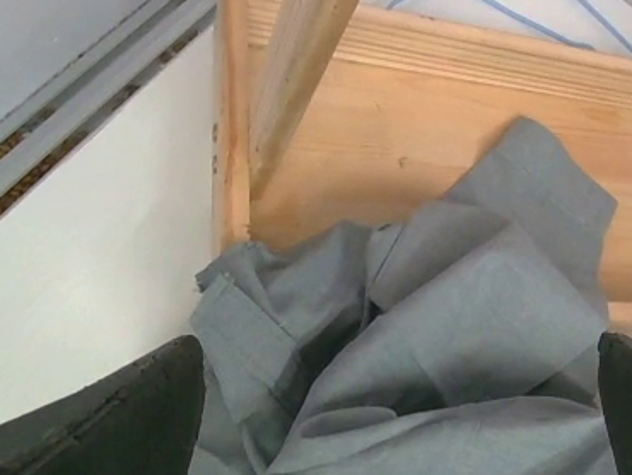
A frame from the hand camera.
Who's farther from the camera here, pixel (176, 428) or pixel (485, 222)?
Pixel (485, 222).
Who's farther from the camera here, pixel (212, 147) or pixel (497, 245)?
Pixel (212, 147).
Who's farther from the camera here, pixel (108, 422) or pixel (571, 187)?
Pixel (571, 187).
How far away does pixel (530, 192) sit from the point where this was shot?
Approximately 50.6 centimetres.
